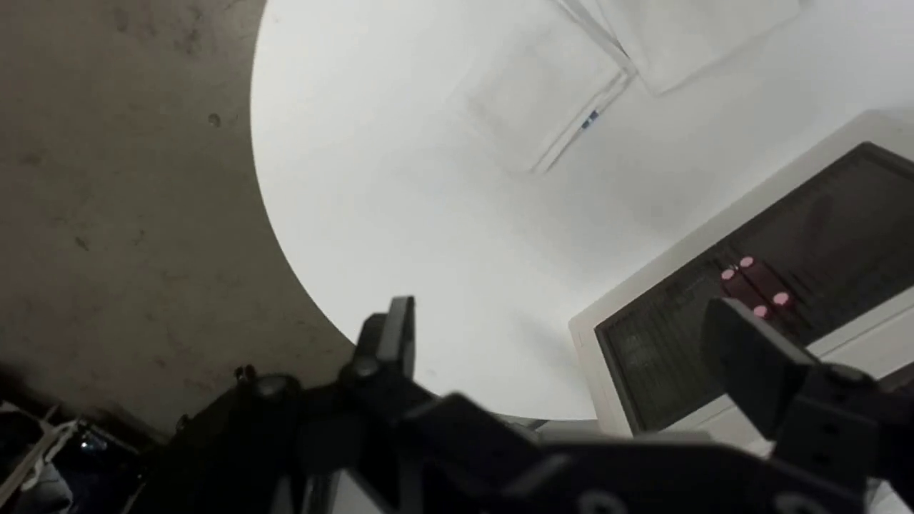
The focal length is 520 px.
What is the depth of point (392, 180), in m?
0.704
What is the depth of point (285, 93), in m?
0.654
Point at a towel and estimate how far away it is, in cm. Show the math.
Pixel: (538, 91)
Endpoints: (484, 146), (589, 27)
Apparent span = sqrt((589 - 484)^2 + (146 - 27)^2) = 159 px
Actual span ≈ 18.3 cm
Distance = focal length * actual span / apparent span = 520 * 18.3 / 159 = 59.8 cm
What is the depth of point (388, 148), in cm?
68.3
